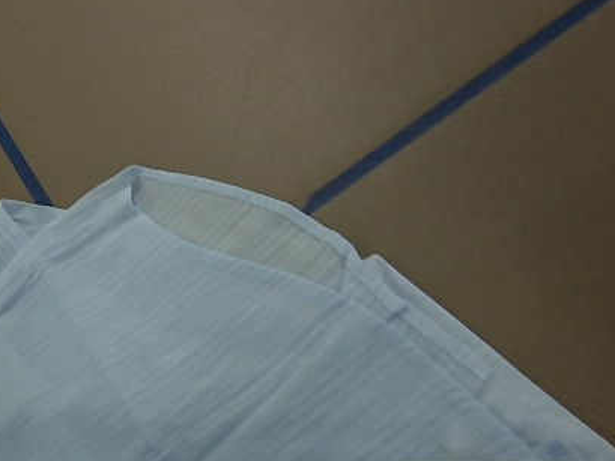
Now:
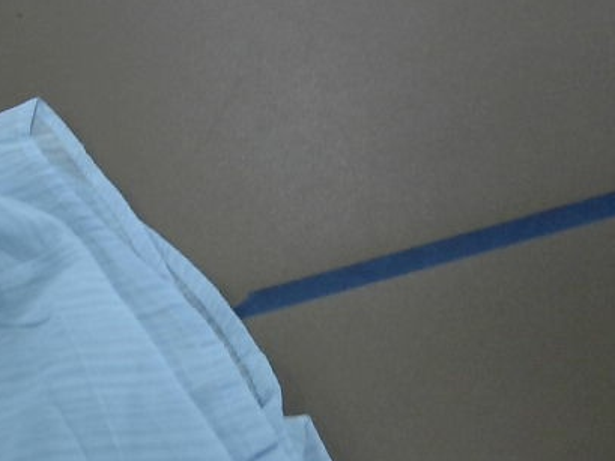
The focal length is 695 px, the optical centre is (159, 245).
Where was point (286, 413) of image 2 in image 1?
[362, 257]
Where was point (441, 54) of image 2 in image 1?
[375, 2]
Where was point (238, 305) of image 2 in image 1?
[304, 207]
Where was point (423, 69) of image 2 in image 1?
[367, 16]
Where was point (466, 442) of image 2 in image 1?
[474, 231]
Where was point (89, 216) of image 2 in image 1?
[188, 189]
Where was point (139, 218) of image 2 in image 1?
[220, 179]
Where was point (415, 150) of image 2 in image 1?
[381, 70]
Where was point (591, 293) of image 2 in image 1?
[521, 116]
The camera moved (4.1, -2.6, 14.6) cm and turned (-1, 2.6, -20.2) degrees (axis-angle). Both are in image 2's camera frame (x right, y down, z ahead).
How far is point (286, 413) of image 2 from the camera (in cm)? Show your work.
In image 1: (362, 257)
Lens distortion: small
With the camera's turn undone = (362, 257) rotated by (1, -2.6, 20.2) degrees = (314, 308)
Parallax in y = 308 − 413 = -105 px
Pixels from centre = 308 − 245 = 63 px
Depth = (focal length × move down − pixels from centre × move ahead) / parallax = (695 × (-2.6) − 63 × 14.6) / (-105) = (-1807 − 919.8) / (-105) = -2726.8 / (-105) = 26.0 cm
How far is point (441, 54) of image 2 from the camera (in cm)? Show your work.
In image 1: (375, 2)
Lens distortion: small
With the camera's turn undone = (375, 2) rotated by (1, -2.6, 20.2) degrees = (414, 76)
Parallax in x = 414 − 441 = -27 px
Pixels from centre = 414 − 159 = 255 px
Depth = (focal length × move right − pixels from centre × move ahead) / parallax = (695 × 4.1 − 255 × 14.6) / (-27) = (2849.5 − 3723) / (-27) = -873.5 / (-27) = 32.4 cm
